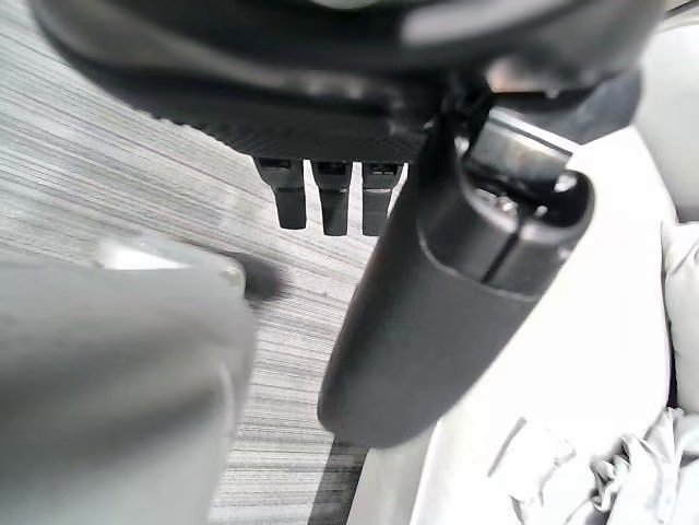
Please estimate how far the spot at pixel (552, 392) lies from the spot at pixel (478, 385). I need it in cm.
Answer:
Roughly 7.9 cm.
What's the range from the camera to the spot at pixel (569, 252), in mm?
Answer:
Roughly 51 mm.
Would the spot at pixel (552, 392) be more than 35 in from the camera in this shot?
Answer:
No.
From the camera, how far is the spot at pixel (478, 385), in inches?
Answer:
Roughly 15.8 in.
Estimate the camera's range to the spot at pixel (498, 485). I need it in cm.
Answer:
Roughly 35.9 cm.
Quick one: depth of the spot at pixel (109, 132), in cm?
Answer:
Roughly 49.3 cm.
